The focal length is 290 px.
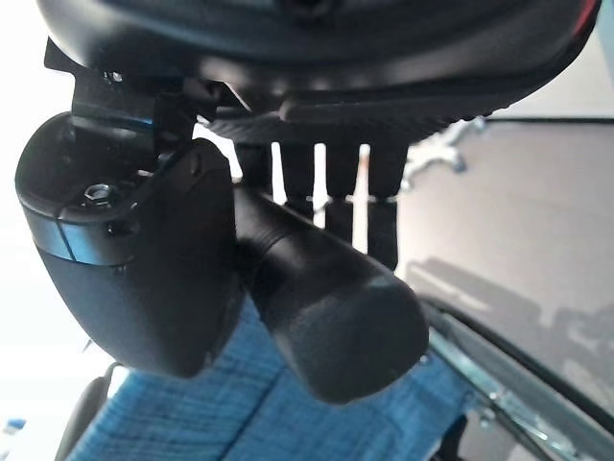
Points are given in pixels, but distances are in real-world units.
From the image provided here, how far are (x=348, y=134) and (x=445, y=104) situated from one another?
2.7 centimetres

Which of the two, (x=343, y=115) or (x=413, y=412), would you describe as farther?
(x=413, y=412)

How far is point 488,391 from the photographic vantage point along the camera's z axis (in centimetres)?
23.6

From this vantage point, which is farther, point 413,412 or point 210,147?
point 413,412

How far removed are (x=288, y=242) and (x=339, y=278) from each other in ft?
0.063

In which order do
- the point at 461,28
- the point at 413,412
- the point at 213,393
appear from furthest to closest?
1. the point at 413,412
2. the point at 213,393
3. the point at 461,28

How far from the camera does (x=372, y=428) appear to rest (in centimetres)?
23.2

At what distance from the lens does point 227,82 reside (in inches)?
2.13

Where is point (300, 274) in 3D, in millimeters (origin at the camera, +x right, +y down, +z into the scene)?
(-1, 8, 64)

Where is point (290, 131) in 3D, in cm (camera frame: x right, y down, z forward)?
(-0.4, -3.1, 8.3)

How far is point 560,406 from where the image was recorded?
0.195 m

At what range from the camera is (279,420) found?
0.189m

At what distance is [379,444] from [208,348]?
0.228 metres

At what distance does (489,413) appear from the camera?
9.49 inches

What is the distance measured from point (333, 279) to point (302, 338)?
13 mm

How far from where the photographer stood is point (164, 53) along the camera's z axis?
0.049 m

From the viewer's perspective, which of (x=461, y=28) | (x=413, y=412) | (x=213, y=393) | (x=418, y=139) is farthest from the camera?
(x=413, y=412)

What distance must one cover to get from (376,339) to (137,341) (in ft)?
0.176

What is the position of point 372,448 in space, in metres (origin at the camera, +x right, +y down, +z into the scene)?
(0.055, 0.169, 0.234)

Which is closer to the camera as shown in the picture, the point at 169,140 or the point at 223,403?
the point at 169,140

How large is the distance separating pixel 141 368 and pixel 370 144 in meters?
0.088

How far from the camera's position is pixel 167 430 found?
0.514ft

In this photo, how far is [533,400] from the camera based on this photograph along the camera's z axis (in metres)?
0.208
